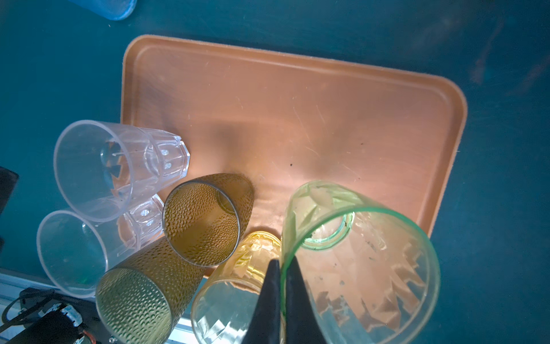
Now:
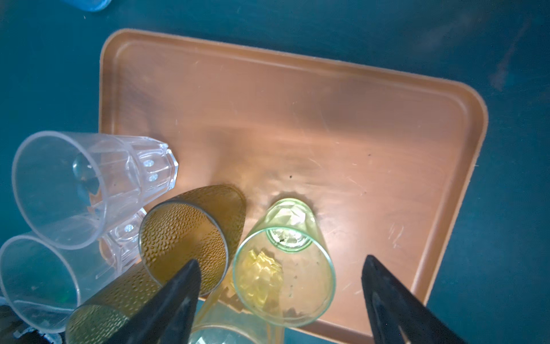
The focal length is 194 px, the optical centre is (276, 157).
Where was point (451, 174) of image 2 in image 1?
[437, 160]
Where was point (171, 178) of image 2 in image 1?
[183, 167]
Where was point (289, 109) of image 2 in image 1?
[289, 103]
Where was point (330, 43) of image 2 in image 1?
[325, 44]
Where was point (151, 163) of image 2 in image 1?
[166, 153]
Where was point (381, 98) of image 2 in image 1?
[372, 92]
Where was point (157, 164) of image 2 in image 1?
[171, 154]
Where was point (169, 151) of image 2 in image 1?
[182, 143]
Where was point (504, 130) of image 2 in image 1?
[484, 119]
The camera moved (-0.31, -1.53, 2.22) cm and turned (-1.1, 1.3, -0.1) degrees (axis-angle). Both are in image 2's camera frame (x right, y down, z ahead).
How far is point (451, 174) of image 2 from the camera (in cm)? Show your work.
In image 1: (437, 160)
Lens distortion: small
Without the rotation = (437, 160) rotated by (1.1, -1.3, 0.1) degrees = (430, 157)
Shift in x = 430 - 451 = -21 px
Pixels from centre = 430 - 276 = 154 px
Depth = (focal length · move right - pixels from centre · move ahead) / shift = (194 · (-0.31) - 154 · 2.22) / (-21) = (-60.14 - 341.88) / (-21) = -402.02 / (-21) = 19.1 cm
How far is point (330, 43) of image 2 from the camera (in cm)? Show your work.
In image 1: (325, 44)
Lens distortion: small, but non-square pixels can throw off triangulation
Estimated depth ≈ 18.6 cm
